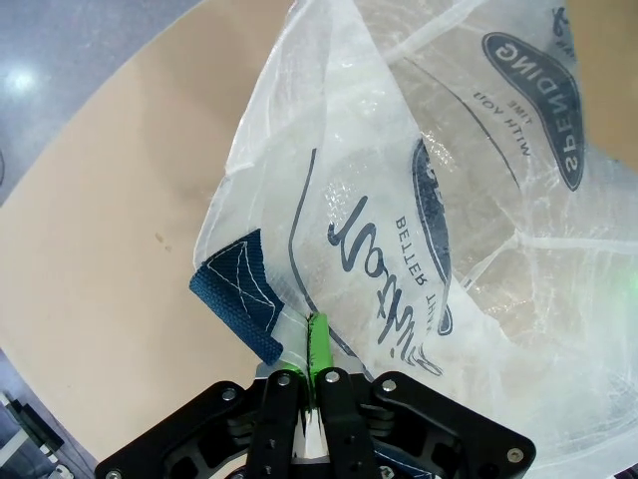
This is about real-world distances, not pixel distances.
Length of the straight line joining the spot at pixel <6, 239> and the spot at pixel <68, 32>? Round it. Roughly 52 inches.
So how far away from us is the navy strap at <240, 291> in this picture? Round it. 5 inches or so.
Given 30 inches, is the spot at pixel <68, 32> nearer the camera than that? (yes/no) No.
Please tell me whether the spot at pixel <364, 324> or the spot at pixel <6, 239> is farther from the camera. The spot at pixel <6, 239> is the farther one.
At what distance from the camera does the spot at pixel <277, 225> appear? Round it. Estimated at 6 inches.
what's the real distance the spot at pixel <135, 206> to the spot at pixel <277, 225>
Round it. About 10 inches apart.
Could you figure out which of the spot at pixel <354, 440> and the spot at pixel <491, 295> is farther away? Looks like the spot at pixel <491, 295>.
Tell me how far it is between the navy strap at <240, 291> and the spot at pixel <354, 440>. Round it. Around 3 inches, point to point.
